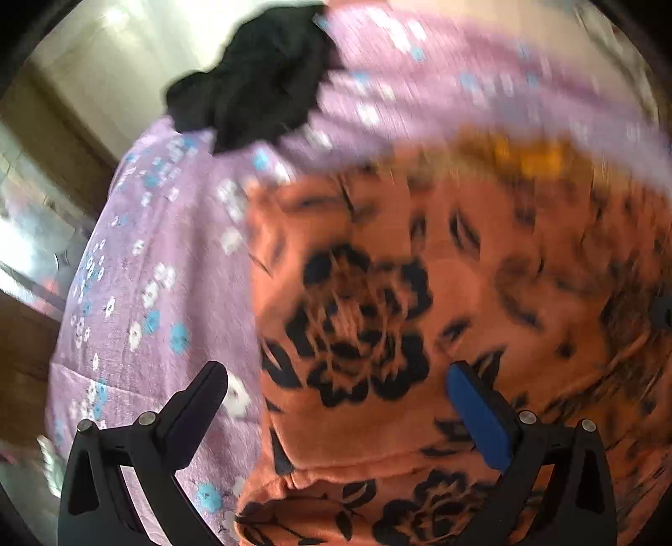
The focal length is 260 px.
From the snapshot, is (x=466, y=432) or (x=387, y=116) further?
(x=387, y=116)

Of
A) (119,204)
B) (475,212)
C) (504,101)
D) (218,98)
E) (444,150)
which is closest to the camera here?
(475,212)

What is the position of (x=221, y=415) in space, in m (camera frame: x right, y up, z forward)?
(-0.067, -0.075, 0.130)

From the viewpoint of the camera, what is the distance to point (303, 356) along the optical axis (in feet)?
0.367

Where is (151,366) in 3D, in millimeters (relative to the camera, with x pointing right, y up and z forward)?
(-143, -60, 158)

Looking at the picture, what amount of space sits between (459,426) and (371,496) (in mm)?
54

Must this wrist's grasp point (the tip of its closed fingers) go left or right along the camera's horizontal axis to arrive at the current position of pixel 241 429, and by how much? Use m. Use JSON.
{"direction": "left", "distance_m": 0.053}

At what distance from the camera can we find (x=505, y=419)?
0.061 m

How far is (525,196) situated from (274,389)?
0.614 feet

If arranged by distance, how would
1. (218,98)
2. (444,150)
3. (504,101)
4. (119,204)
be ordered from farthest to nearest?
(119,204) > (218,98) > (504,101) > (444,150)

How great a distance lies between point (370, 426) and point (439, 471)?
4.2cm

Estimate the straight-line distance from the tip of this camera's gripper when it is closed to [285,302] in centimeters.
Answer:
3.7

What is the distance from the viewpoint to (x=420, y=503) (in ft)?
0.279

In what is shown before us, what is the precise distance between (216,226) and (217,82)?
8.20 inches

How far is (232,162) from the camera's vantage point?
23.3cm

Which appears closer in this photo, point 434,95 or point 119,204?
point 434,95

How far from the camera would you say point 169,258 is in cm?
20.0

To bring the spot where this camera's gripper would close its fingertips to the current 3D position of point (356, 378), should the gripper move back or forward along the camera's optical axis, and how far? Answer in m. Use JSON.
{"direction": "back", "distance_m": 0.022}

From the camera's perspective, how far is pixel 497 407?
2.63 inches

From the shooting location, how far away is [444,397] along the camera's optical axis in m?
0.101

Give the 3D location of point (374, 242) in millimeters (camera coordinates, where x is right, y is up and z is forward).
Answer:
(20, 24, 130)

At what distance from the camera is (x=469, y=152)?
0.157m

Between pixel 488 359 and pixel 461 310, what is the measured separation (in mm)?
27

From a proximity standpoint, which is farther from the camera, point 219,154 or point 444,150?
point 219,154

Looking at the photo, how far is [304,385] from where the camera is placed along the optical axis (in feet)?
0.353

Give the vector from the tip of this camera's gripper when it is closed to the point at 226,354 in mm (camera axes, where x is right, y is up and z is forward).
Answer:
(-67, -6, 16)

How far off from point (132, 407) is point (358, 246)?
0.704 ft
